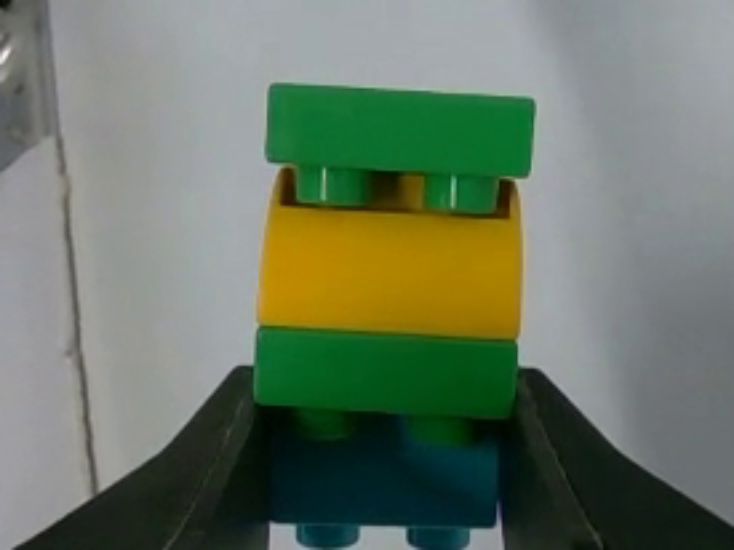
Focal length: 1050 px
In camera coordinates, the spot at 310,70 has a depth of 456 millimetres.
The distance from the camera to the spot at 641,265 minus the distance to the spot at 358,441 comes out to 205 millimetres.
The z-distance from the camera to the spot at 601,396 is 335 millimetres.
